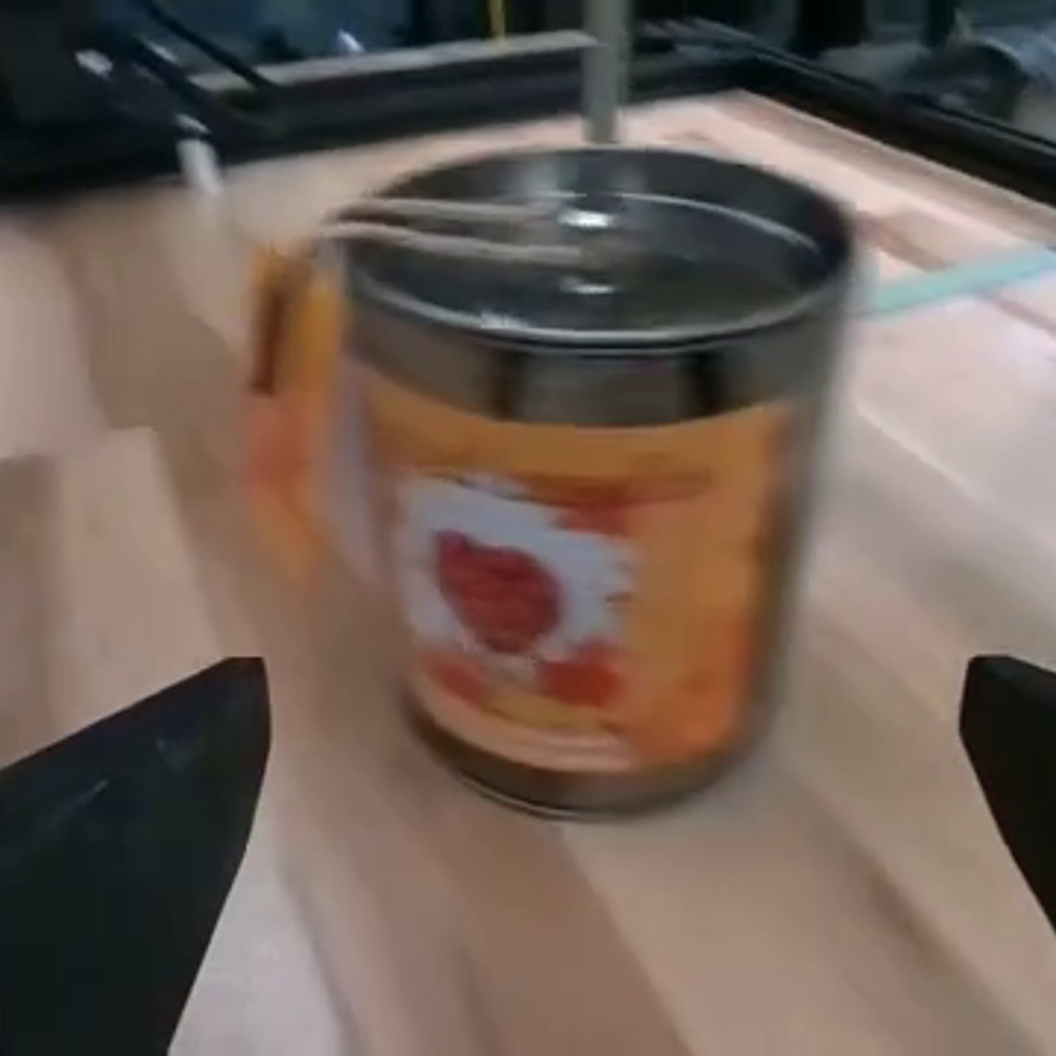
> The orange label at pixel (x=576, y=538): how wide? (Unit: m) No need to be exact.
0.06m
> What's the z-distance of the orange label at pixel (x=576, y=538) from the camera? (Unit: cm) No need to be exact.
13cm
